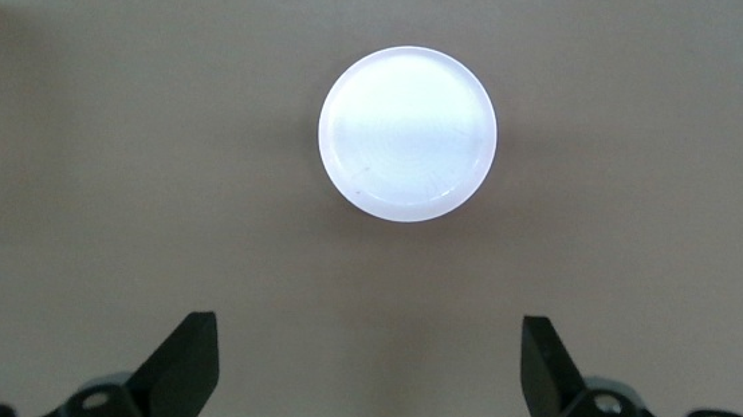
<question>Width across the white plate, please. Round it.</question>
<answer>about 18 centimetres</answer>
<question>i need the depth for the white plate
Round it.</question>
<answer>about 55 centimetres</answer>
